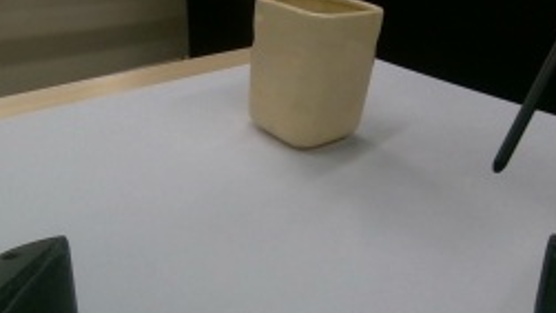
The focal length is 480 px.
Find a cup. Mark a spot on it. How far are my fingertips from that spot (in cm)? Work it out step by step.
Where the fingertips would meet: at (298, 254), depth ≈ 11.4 cm
Cup: at (317, 27), depth ≈ 34.5 cm
Ahead = object depth − fingertip depth = 34.5 − 11.4 = 23.1 cm
Right of the fingertips ≈ 3.4 cm
Down from the fingertips ≈ -14.7 cm
Total distance = √(ahead² + right² + down²) = √(23.1² + 3.4² + (-14.7)²) = 27.6 cm
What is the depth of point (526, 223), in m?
0.344
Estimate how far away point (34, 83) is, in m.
1.516
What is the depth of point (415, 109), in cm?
50.6
